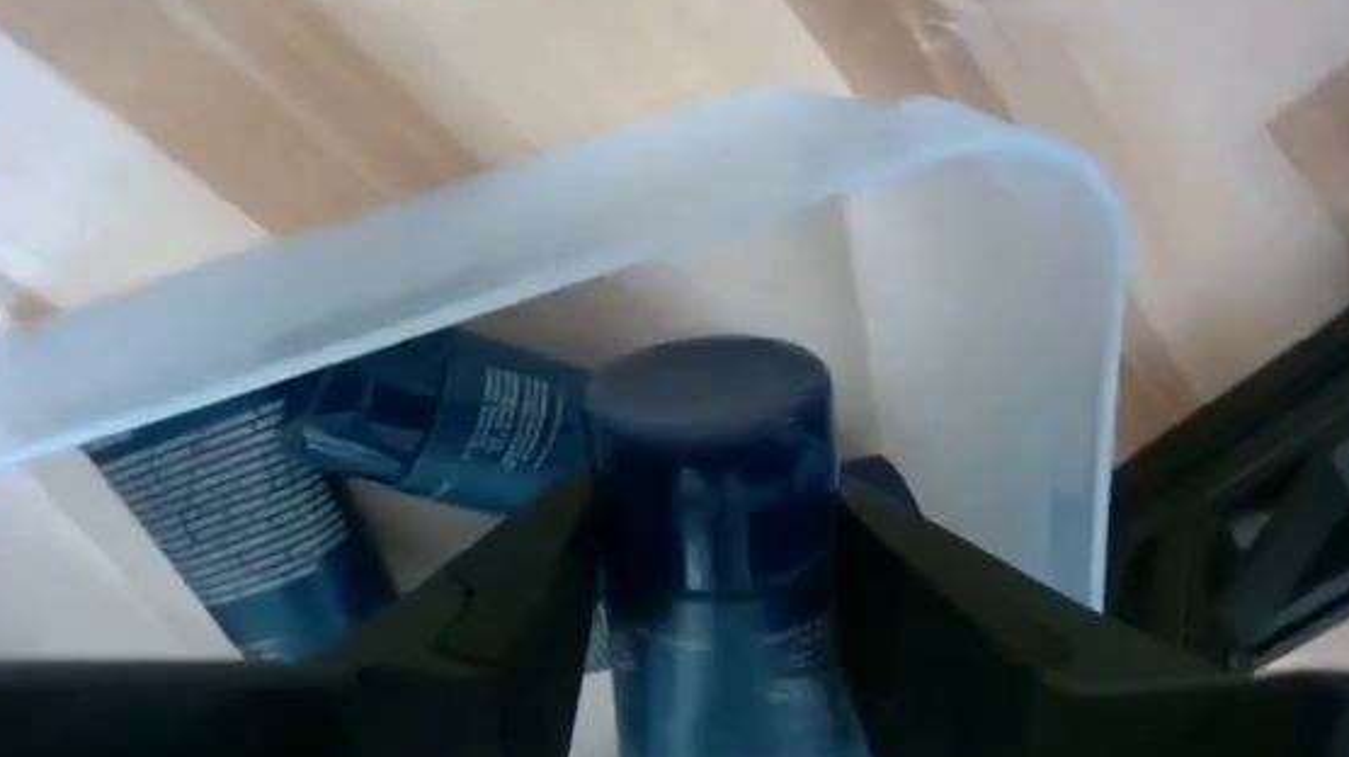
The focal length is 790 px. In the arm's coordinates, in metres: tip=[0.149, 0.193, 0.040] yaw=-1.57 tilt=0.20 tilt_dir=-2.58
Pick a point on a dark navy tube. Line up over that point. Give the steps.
Dark navy tube: pixel (704, 454)
Going straight down, the gripper lands at: (708, 503)
Gap right in the image ~ -0.005 m
Gap up in the image ~ 0.024 m
Image right, in the arm's axes = (cos(yaw), sin(yaw)) = (cos(-1.57), sin(-1.57)) = (0.001, -1.000)
Image up, in the arm's axes = (-sin(yaw), cos(yaw)) = (1.000, 0.001)
Move = gap right * image right + gap up * image up = -0.005 * (0.001, -1.000) + 0.024 * (1.000, 0.001) = (0.024, 0.005) m
Goal = tip + move = (0.149, 0.193) + (0.024, 0.005) = (0.173, 0.198) m
Distance to move = sqrt(0.024**2 + 0.005**2) = 0.025 m
Lined up to begin with (within 0.02 m)? 0.025 >= 0.02, so no
